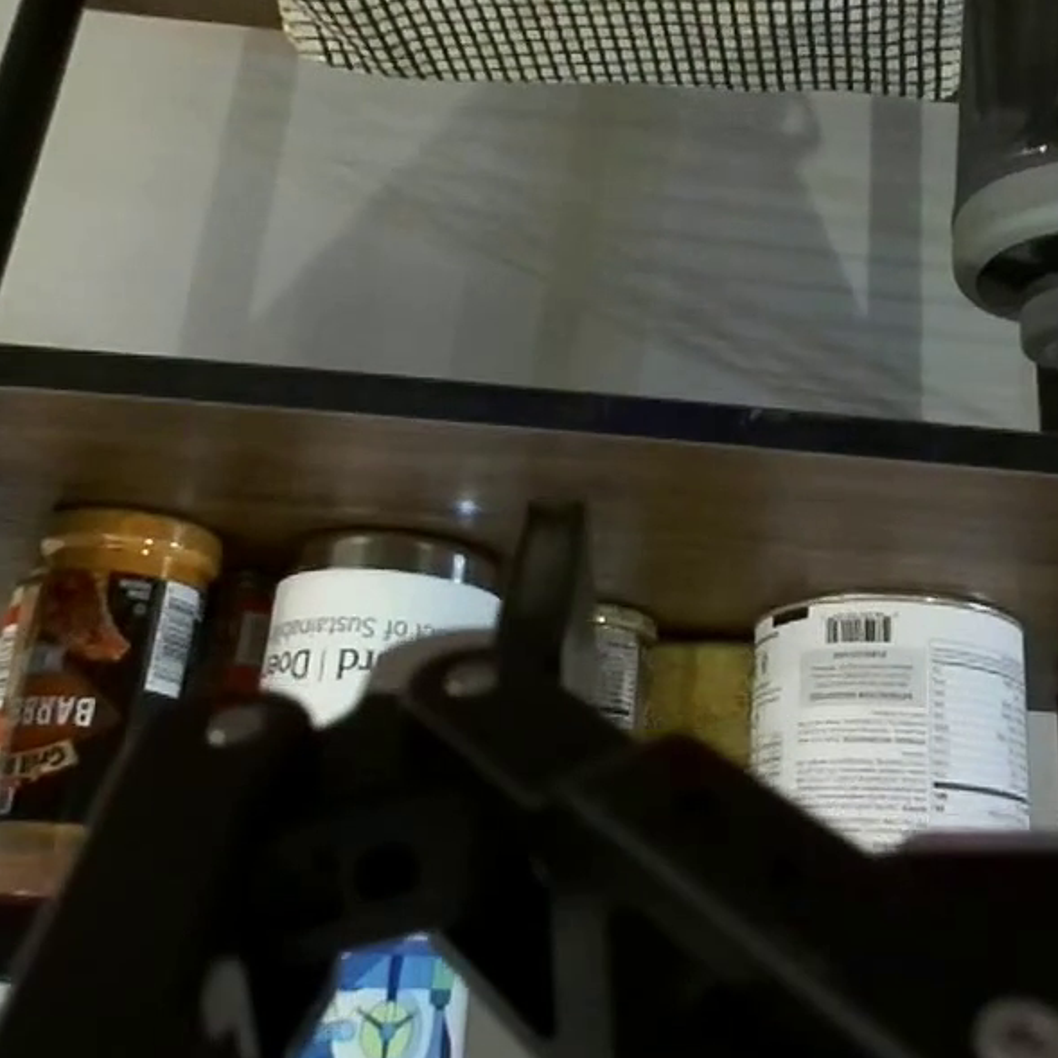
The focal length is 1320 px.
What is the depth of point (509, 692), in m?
0.113
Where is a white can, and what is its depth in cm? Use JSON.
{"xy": [890, 715], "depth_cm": 44.7}
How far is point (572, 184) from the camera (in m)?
0.855
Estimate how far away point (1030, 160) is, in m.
0.499
